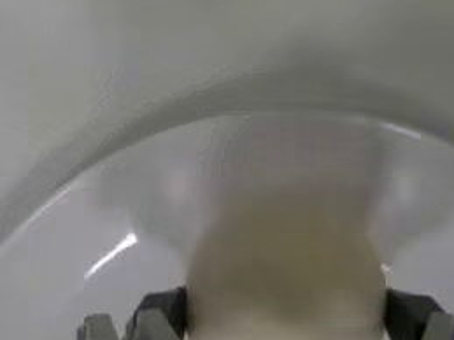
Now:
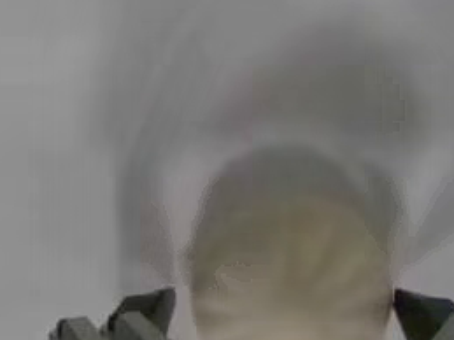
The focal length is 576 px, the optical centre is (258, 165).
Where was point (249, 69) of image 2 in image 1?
[34, 318]
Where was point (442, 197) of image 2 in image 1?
out of view
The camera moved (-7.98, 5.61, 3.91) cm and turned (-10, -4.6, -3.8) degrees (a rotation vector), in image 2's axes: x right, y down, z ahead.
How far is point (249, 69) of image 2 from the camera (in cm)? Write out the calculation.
In image 1: (34, 318)
Lens distortion: small
With the camera's turn undone = (34, 318) rotated by (10, 4.6, 3.8) degrees = (85, 199)
Disparity in x = 85 − 249 = -164 px
Pixels from centre = 85 − 258 = -173 px
Depth = (focal length × move right − pixels from centre × move ahead) ÷ disparity = (576 × (-7.98) − (-173) × 3.91) ÷ (-164) = (-4596.48 − (-676.43)) ÷ (-164) = -3920.05 ÷ (-164) = 23.9 cm
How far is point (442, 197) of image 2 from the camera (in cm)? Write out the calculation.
In image 1: out of view, so can't triangulate
Depth by eye ≈ 24.4 cm
